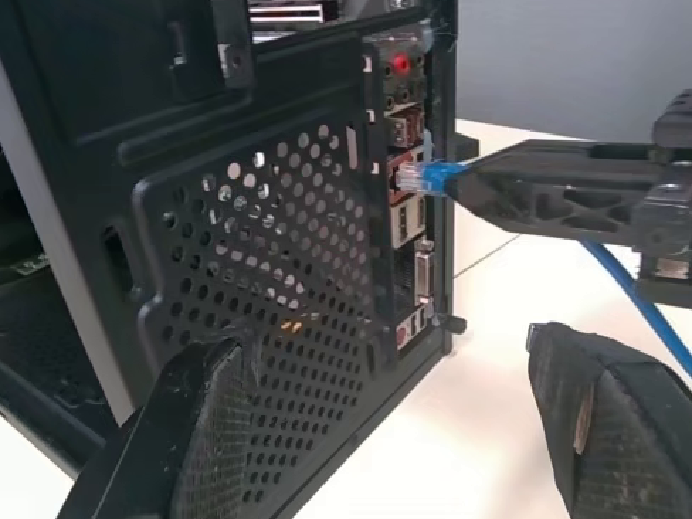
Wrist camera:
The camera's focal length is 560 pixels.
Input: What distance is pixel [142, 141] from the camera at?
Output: 14.3 cm
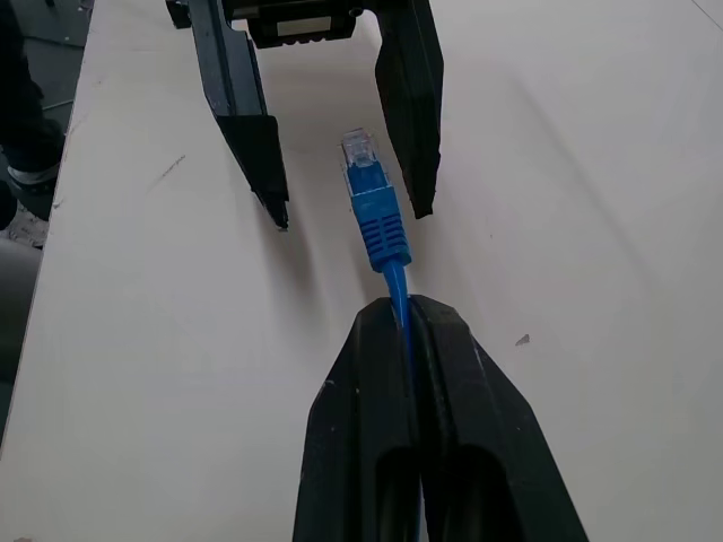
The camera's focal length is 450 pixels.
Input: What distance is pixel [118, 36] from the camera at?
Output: 22.4 cm
